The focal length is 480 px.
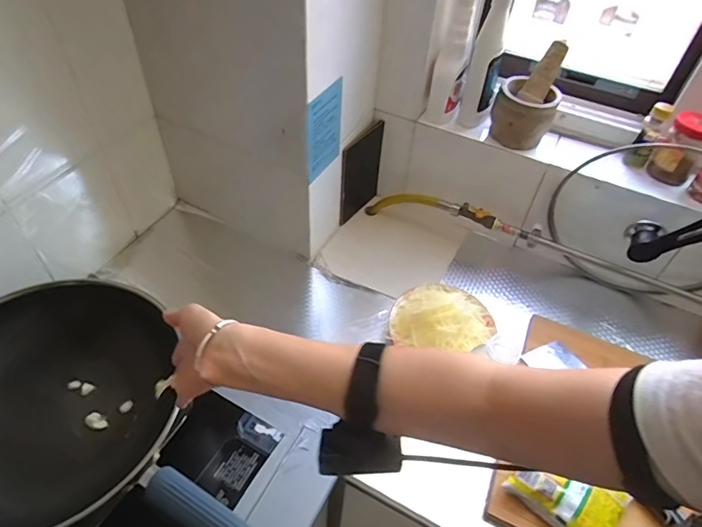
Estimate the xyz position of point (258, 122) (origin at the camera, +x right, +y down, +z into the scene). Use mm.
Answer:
(-151, -229, 774)

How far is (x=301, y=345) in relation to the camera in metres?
0.417

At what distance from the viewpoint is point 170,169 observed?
0.950 meters

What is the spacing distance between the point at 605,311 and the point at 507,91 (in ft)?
1.571

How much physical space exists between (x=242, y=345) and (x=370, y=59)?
24.43 inches

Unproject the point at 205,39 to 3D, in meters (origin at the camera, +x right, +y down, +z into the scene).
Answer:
(-0.214, -0.331, 0.697)

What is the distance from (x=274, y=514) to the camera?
644mm

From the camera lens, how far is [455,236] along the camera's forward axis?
1017 mm

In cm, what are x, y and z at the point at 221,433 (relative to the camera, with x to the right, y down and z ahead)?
(-23.5, 30.8, 88.2)

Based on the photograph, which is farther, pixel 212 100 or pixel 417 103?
pixel 417 103

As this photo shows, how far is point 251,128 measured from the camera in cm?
79.1

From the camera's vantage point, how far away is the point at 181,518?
46.8cm

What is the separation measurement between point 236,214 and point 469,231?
1.596 ft

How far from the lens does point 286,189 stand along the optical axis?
0.861 metres

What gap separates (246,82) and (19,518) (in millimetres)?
617

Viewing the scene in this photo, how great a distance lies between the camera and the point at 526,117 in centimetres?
77.6

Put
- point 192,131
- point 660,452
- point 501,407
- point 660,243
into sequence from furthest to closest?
point 192,131, point 660,243, point 501,407, point 660,452

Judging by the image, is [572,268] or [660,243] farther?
[572,268]

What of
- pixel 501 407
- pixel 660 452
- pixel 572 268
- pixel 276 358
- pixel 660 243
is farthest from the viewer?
pixel 572 268

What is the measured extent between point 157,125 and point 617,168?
835 mm

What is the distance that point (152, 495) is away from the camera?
489mm

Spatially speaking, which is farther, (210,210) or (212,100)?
(210,210)

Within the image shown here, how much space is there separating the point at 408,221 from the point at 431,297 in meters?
0.275
